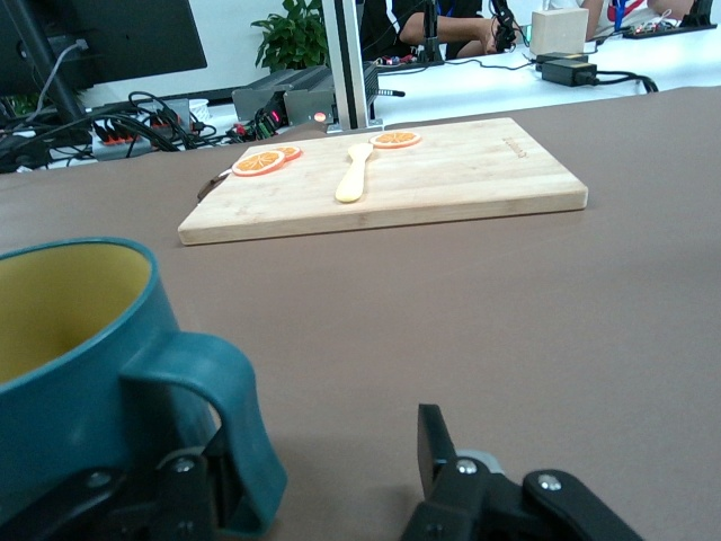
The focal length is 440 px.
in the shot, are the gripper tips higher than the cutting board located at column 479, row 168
No.
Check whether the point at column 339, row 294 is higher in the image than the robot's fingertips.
Yes.
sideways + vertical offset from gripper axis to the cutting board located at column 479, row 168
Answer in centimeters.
11.4 centimeters right and 13.8 centimeters up.
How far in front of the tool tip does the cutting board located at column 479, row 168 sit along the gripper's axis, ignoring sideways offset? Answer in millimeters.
About 244 millimeters.
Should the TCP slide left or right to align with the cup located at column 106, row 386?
Left.
